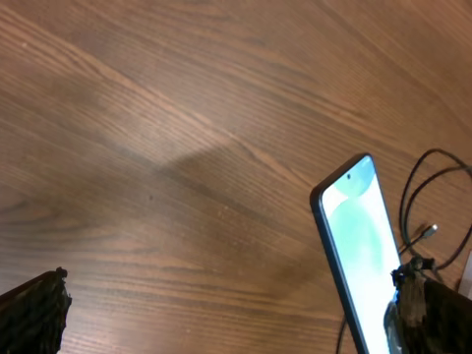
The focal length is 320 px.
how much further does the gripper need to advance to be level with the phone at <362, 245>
Still 9.2 cm.

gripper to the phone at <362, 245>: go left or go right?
For the phone at <362, 245>, it's right.

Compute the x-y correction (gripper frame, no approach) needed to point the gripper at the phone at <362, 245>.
You'd move 8.9 cm right and 5.5 cm down.

